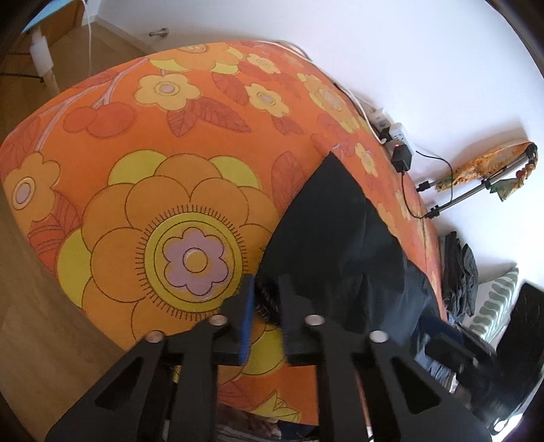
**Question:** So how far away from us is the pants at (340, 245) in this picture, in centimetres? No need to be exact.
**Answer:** 19 cm.

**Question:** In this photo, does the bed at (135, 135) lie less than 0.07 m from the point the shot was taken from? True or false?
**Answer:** False.

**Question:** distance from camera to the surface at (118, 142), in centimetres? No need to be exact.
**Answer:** 11 cm.

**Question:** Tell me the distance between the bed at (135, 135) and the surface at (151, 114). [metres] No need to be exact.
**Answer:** 0.03 m.

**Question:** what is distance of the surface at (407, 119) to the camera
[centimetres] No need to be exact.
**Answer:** 42 cm.

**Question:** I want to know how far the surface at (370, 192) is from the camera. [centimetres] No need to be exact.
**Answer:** 29 cm.

